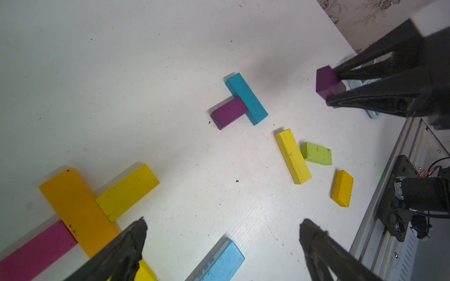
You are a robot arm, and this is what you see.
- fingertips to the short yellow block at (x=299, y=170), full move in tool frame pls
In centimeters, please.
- 13.2cm right, then 8.1cm down, then 15.7cm forward
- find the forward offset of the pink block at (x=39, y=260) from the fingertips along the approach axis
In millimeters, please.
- 20mm
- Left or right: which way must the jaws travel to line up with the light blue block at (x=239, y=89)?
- right
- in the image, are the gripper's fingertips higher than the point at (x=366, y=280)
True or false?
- true
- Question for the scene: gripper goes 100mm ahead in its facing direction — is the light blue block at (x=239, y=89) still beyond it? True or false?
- true
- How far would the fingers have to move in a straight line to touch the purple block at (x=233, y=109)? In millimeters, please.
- 191mm
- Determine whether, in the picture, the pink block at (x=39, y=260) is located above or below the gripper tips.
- below
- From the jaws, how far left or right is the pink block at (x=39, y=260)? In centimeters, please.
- 17.0cm left
